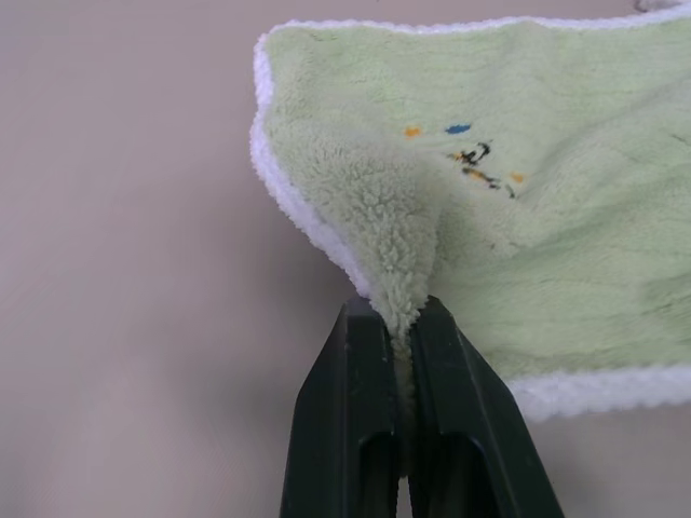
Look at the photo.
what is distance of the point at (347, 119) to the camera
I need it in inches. Approximately 5.2 in.
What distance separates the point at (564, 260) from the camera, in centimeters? Approximately 12.0 cm.
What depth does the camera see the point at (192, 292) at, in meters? Approximately 0.140 m.
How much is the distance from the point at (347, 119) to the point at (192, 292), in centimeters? Approximately 7.5 cm.
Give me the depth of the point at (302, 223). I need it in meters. Approximately 0.096 m.
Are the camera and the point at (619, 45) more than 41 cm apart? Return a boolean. False
